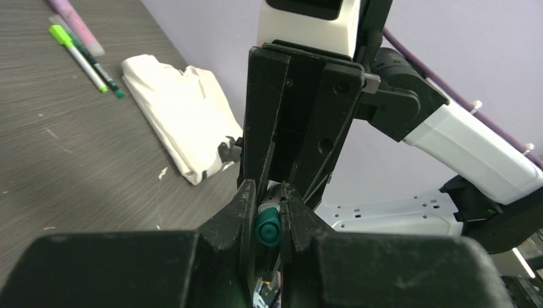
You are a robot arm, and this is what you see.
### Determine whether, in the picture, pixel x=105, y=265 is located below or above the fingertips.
below

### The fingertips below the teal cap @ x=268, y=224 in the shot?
no

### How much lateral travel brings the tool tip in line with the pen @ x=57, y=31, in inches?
left 11.6 in

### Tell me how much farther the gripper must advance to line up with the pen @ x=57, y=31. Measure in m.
0.294 m

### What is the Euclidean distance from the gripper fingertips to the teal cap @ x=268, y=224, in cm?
3.5 cm

